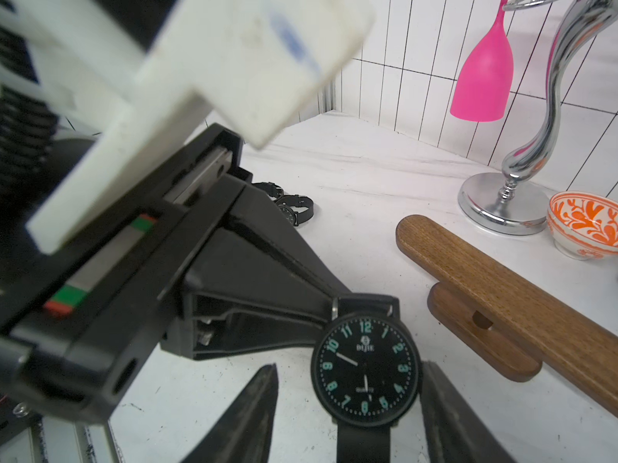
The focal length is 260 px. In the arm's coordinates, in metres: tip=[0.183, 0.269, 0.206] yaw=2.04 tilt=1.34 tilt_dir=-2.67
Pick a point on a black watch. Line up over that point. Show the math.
Black watch: at (365, 365)
Where the gripper would land: (347, 379)
Error right in the image ≈ 0.006 m
Error up in the image ≈ -0.001 m
Image right, in the arm's axes = (cos(yaw), sin(yaw)) = (cos(2.04), sin(2.04)) = (-0.452, 0.892)
Image up, in the arm's axes = (-sin(yaw), cos(yaw)) = (-0.892, -0.452)
Move = error right × image right + error up × image up = 0.006 × (-0.452, 0.892) + (-0.001) × (-0.892, -0.452) = (-0.002, 0.006) m
Goal = tip + move = (0.183, 0.269) + (-0.002, 0.006) = (0.181, 0.275) m
Length of the move = √((-0.002)² + 0.006²) = 0.006 m
Lined up before the move (within 0.02 m)? 0.006 < 0.02, so yes
